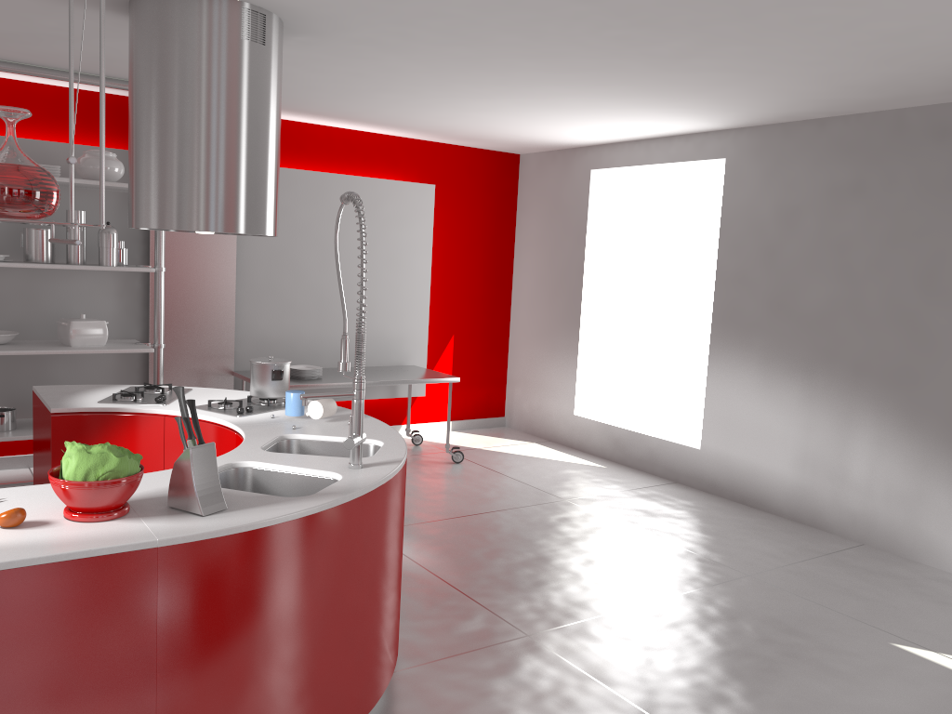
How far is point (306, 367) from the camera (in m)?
5.98
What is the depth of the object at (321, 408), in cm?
346.9
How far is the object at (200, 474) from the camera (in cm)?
224.2
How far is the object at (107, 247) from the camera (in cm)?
512.7
